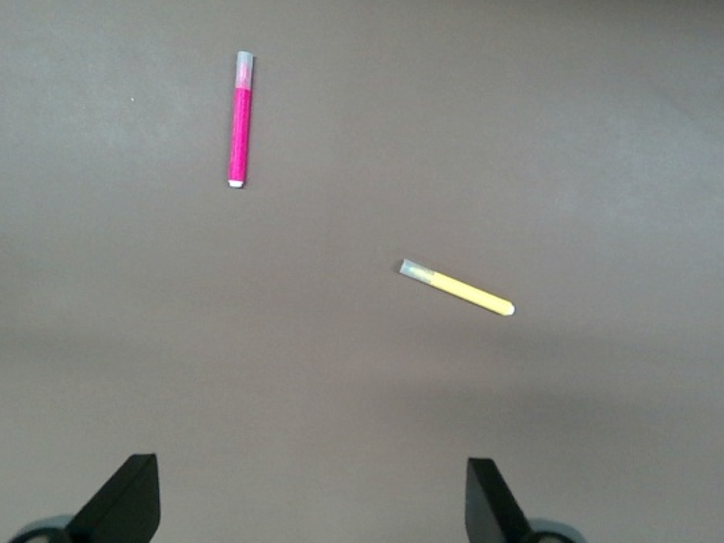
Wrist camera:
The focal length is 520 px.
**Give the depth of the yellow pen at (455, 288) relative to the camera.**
573 mm

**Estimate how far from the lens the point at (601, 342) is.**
597 mm

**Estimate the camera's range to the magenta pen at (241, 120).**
532 mm

